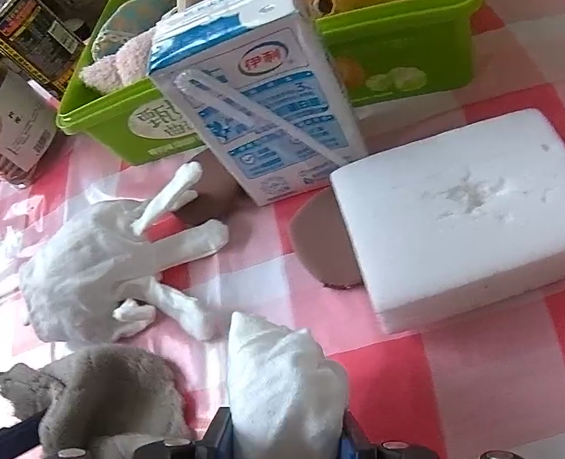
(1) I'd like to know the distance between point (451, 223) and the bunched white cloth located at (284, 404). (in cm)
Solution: 10 centimeters.
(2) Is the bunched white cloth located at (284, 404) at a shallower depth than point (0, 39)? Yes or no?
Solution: Yes.
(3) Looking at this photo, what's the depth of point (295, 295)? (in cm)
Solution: 22 centimeters.
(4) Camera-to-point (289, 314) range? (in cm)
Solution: 22 centimeters.
